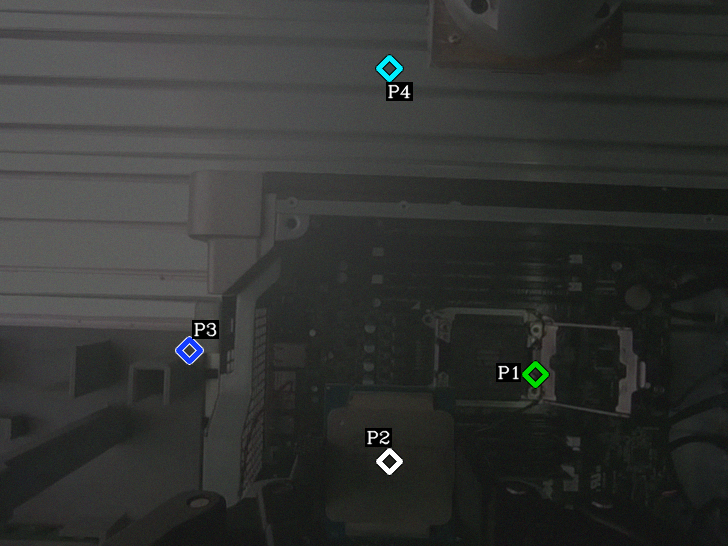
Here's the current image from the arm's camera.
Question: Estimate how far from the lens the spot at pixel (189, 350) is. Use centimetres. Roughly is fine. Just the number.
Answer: 37

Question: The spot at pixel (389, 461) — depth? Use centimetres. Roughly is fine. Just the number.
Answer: 15

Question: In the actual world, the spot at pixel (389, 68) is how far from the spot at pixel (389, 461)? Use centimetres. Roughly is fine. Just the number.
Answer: 33

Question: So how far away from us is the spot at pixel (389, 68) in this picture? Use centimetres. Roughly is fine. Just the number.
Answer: 38

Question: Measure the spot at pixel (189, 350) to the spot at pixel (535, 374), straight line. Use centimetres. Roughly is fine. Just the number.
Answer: 27

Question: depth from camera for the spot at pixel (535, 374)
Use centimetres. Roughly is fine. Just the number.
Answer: 34

